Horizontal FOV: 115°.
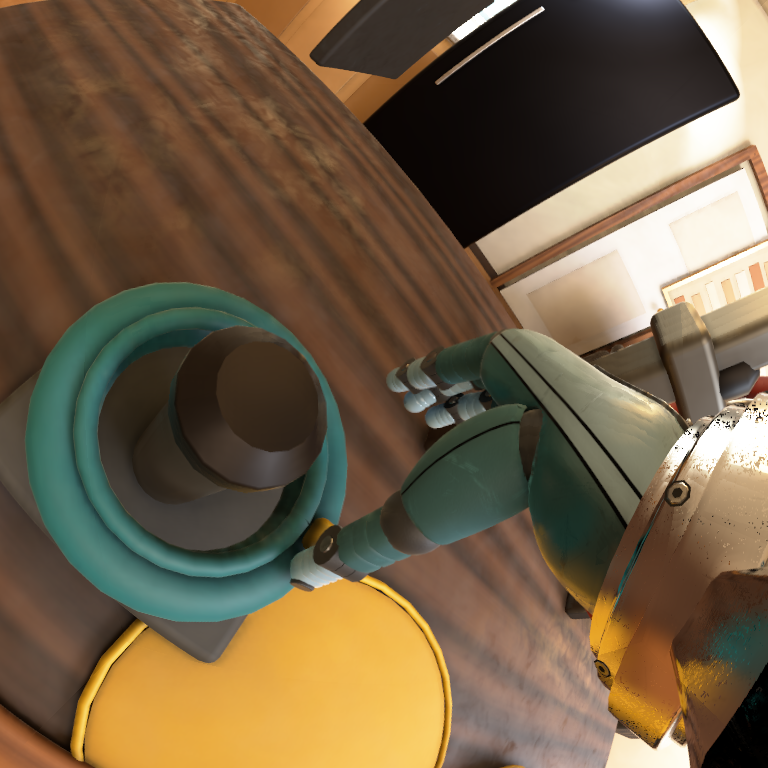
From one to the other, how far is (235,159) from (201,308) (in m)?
0.232

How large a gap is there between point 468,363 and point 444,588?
23.1 centimetres

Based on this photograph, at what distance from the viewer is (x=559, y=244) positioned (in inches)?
85.30

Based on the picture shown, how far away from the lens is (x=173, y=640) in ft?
0.427

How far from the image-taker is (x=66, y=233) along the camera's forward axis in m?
0.160

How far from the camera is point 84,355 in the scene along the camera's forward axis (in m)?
0.094

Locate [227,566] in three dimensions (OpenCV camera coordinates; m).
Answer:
(-0.048, 0.056, 0.101)

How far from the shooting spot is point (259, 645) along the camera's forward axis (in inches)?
6.48

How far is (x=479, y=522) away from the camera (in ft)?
0.265

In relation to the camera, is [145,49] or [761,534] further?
[145,49]

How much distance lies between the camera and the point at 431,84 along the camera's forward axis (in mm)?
1302

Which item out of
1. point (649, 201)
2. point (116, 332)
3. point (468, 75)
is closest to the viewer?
point (116, 332)

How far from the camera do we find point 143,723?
0.342ft

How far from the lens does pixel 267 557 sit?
0.112 m

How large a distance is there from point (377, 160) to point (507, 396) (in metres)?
0.466

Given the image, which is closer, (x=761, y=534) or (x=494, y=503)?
(x=761, y=534)

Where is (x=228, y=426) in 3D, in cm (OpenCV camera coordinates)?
(-3.4, 0.9, 7.8)

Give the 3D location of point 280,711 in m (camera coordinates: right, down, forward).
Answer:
(-0.058, 0.184, 0.153)

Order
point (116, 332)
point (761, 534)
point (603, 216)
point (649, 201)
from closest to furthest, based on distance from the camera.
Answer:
point (761, 534) < point (116, 332) < point (649, 201) < point (603, 216)

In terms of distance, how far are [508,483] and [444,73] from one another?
181.0cm

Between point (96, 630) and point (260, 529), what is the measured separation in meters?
0.109

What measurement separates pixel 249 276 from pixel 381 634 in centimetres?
26.3

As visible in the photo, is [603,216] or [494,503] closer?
[494,503]
